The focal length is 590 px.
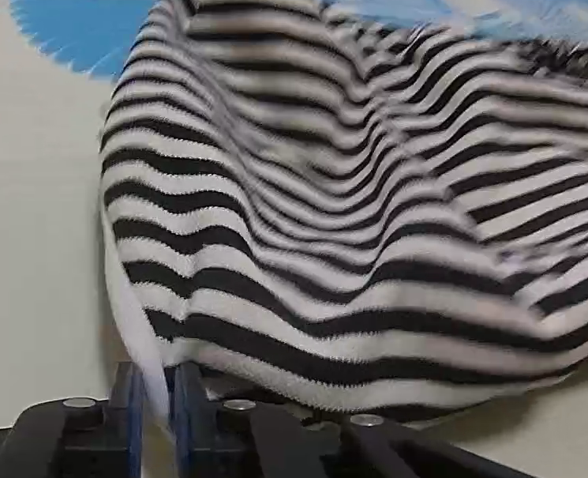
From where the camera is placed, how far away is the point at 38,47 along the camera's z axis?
0.348 metres

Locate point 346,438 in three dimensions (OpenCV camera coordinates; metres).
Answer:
(0.009, 0.032, 0.092)

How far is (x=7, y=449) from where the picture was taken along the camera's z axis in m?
0.075

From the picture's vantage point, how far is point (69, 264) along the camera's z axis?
243mm

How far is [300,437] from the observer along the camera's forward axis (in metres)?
0.092

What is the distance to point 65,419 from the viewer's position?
9.1cm

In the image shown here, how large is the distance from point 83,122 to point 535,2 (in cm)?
70.7

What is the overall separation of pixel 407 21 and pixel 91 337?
1.473ft

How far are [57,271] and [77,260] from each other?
1.1 centimetres

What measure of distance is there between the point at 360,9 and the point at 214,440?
1.650ft

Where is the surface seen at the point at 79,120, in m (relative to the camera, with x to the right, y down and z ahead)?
(-0.118, -0.067, 0.308)

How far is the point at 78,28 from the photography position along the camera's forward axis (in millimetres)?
378

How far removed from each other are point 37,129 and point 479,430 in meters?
0.268

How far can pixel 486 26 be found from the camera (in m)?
0.604

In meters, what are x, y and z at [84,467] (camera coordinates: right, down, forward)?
(-0.033, 0.038, 0.088)

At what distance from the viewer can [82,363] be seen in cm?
21.4

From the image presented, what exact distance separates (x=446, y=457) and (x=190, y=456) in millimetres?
43

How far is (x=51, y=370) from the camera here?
0.207 m
